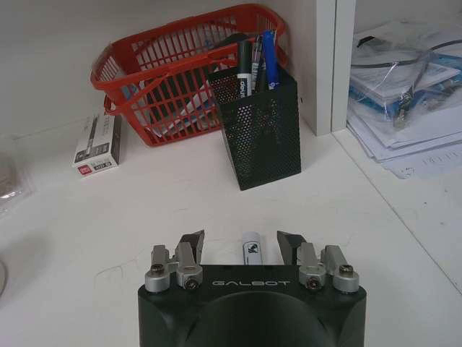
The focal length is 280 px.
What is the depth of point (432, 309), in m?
0.198
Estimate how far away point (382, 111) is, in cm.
32.2
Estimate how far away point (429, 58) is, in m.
0.372
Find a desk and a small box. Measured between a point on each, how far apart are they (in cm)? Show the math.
Desk: pixel (325, 217), depth ≈ 27.1 cm
Small box: pixel (97, 142), depth ≈ 42.0 cm
Difference in the image plane ≈ 30.2 cm
Depth difference = 42.0 - 27.1 = 14.9 cm
Total distance = √(difference in the image plane² + depth difference²) = √(30.2² + 14.9²) = 33.7 cm
